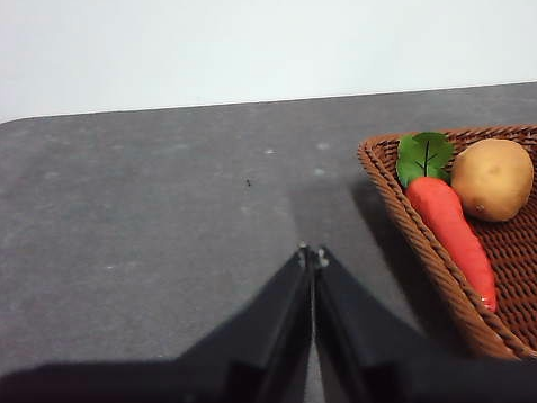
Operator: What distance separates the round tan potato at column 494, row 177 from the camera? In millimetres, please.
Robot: 393 millimetres
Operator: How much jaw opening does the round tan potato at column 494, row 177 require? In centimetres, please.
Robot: 6.2 centimetres
